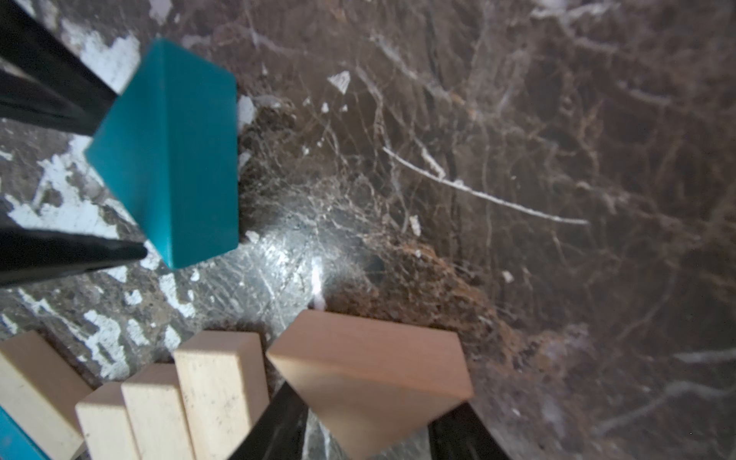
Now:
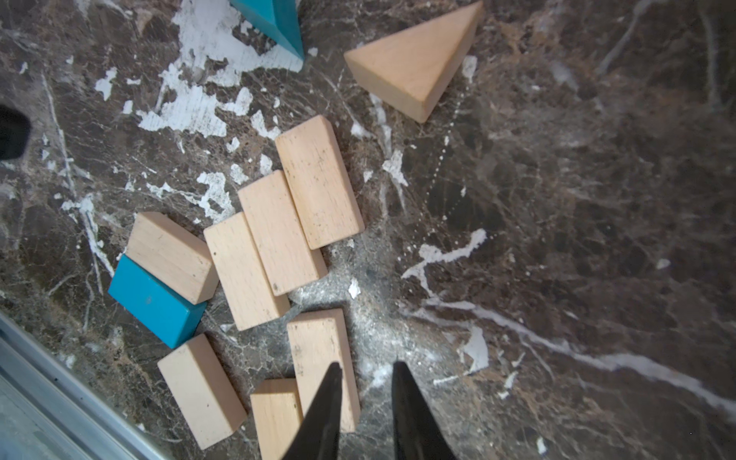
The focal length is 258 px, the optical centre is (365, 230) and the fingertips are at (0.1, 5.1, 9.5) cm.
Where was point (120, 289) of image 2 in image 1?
out of view
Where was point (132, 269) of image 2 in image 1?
out of view
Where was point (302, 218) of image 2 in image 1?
[196, 451]
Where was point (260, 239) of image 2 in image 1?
[144, 449]
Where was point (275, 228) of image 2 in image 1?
[163, 446]
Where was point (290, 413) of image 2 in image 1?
out of view
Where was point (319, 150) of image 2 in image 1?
[227, 394]
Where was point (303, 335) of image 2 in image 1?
out of view
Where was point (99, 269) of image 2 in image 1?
out of view
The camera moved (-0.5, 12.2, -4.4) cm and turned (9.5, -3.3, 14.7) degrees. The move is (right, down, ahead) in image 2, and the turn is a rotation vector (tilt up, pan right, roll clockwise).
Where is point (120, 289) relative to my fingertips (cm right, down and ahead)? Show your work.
In image 1: out of view, so can't triangulate
Depth: about 16.8 cm
Right of the camera: about -16.0 cm
Down from the camera: about 3.6 cm
From the fingertips = (right, down, depth) - fingertips = (-16.0, 3.6, 16.8) - (0.1, 5.1, 9.5) = (-16.1, -1.5, 7.3) cm
Would the fingertips close on that exact spot? no
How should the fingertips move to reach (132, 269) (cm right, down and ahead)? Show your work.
In image 1: out of view, so can't triangulate
Depth: about 16.5 cm
Right of the camera: about -14.9 cm
Down from the camera: about 2.3 cm
From the fingertips = (right, down, depth) - fingertips = (-14.9, 2.3, 16.5) - (0.1, 5.1, 9.5) = (-15.0, -2.8, 7.0) cm
Would the fingertips close on that exact spot? no
